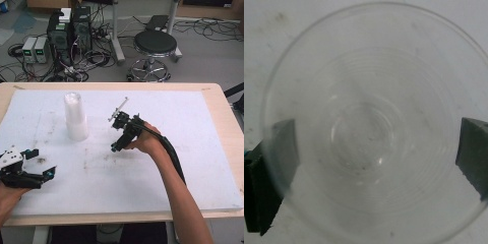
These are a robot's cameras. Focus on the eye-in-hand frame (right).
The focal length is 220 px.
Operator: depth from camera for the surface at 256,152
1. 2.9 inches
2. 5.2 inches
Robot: 1
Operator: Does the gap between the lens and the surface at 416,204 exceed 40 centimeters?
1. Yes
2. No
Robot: 2
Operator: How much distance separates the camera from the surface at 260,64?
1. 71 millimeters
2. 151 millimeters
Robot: 2
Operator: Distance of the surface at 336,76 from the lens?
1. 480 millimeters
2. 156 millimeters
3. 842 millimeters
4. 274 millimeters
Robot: 2
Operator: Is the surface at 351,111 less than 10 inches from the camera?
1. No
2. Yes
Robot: 2
